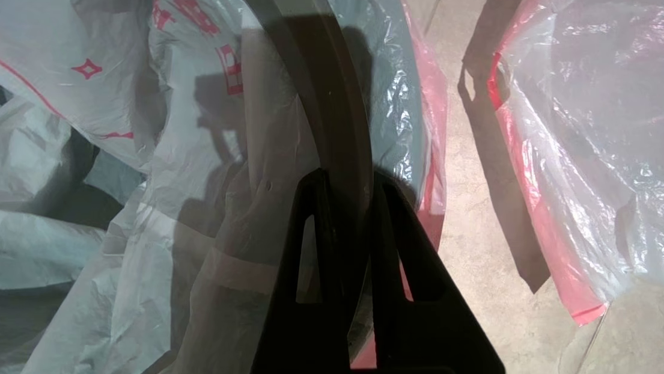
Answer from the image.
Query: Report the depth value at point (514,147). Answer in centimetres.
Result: 33.3 cm
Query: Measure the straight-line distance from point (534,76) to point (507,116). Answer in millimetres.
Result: 36 mm
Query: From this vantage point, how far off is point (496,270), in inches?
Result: 16.0 in
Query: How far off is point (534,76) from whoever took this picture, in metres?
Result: 0.318 m
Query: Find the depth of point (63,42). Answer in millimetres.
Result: 156 mm
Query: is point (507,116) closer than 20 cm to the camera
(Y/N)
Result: N
